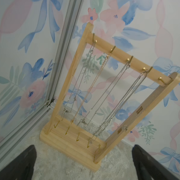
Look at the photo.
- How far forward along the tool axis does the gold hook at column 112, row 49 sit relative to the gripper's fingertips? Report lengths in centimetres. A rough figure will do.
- 18 cm forward.
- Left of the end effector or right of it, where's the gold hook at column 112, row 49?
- Right, no doubt.
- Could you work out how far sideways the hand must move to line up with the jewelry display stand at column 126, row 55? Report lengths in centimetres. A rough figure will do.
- Close to 9 cm right.
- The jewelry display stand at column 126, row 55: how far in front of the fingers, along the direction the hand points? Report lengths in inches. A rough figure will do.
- Approx. 7 in.
